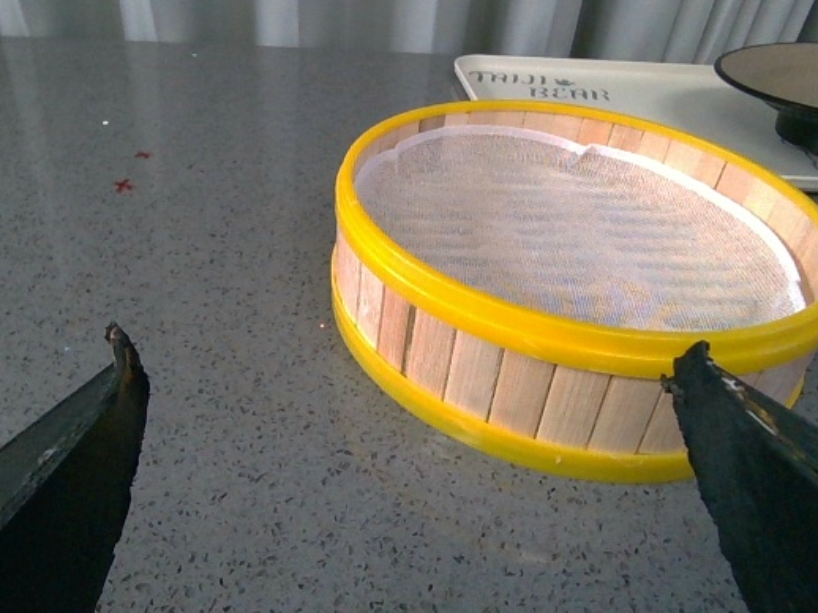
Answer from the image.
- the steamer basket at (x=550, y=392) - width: 18 cm
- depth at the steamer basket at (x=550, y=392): 21 cm
